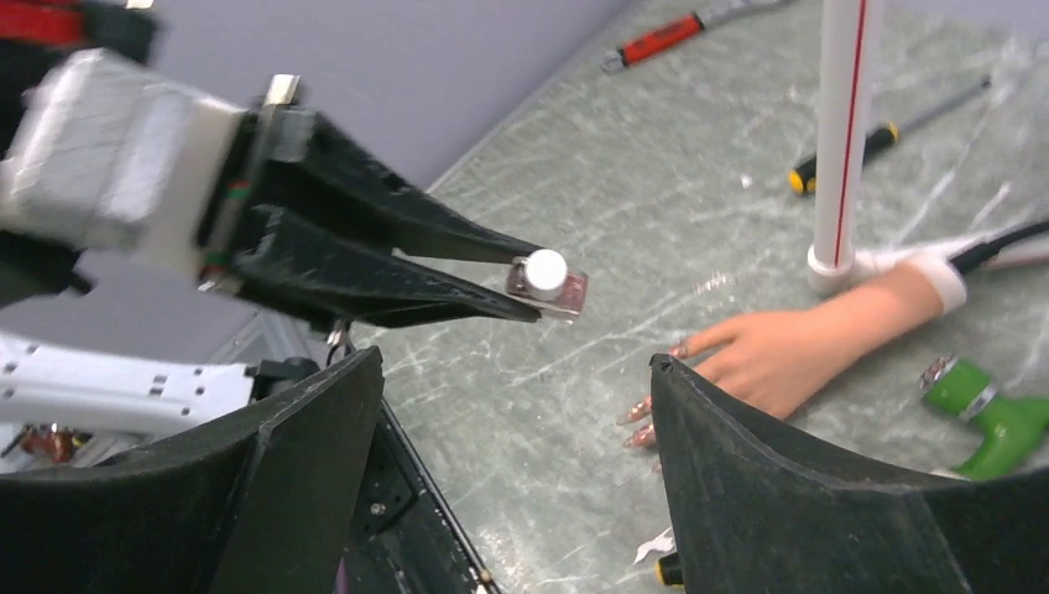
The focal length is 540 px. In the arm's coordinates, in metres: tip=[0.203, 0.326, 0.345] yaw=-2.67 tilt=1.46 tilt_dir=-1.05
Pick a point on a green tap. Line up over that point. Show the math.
Green tap: pixel (1011, 420)
Where the gripper would land: (705, 540)
Gap right in the picture ~ 0.210 m
Gap up in the picture ~ 0.059 m
Picture right, in the arm's axes = (cos(yaw), sin(yaw)) = (cos(-2.67), sin(-2.67)) = (-0.891, -0.454)
Picture up, in the arm's axes = (-sin(yaw), cos(yaw)) = (0.454, -0.891)
Move = gap right * picture right + gap up * picture up = 0.210 * (-0.891, -0.454) + 0.059 * (0.454, -0.891) = (-0.160, -0.148) m
Target = tip + move = (0.203, 0.326) + (-0.160, -0.148) = (0.043, 0.178) m
Distance to move = sqrt((-0.160)**2 + (-0.148)**2) = 0.218 m
Lined up to begin with (within 0.02 m)? 0.218 >= 0.02, so no
